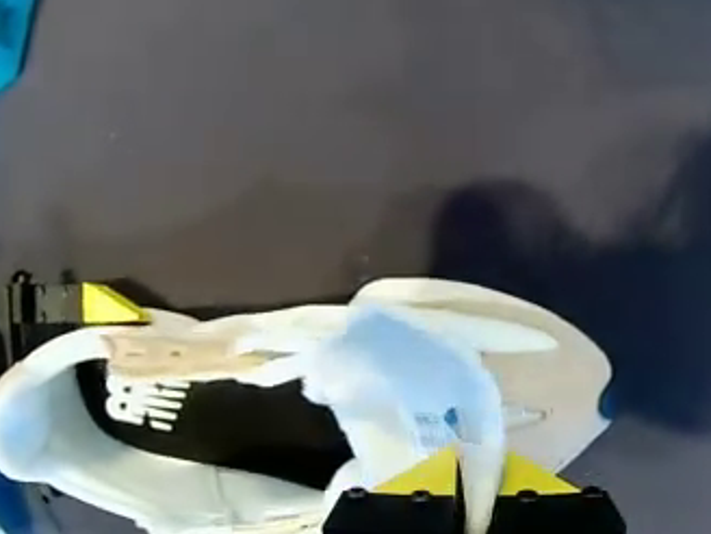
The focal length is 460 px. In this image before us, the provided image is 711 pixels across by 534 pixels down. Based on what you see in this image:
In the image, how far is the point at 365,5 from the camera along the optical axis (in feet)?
0.74

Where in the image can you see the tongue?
(404, 374)

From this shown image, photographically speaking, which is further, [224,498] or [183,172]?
[183,172]

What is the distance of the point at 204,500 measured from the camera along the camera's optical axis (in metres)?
0.19

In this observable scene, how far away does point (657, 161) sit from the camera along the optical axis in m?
0.20

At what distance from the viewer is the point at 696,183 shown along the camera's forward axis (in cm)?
19.2

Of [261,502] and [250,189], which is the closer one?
[261,502]

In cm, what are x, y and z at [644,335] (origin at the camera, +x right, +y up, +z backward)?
(14.9, -3.6, -20.1)

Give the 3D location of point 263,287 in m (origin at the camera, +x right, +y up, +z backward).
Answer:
(-0.049, -0.010, -0.239)

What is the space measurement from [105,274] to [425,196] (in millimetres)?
204

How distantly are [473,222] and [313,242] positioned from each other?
81 mm

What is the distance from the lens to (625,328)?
0.20 meters

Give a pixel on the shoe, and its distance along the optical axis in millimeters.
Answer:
(187,417), 213 millimeters

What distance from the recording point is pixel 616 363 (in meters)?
0.20

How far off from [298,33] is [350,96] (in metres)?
0.05

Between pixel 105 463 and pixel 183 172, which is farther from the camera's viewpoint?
pixel 183 172

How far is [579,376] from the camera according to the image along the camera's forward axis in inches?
6.01

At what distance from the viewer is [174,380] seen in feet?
0.69

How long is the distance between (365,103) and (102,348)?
18.2 cm
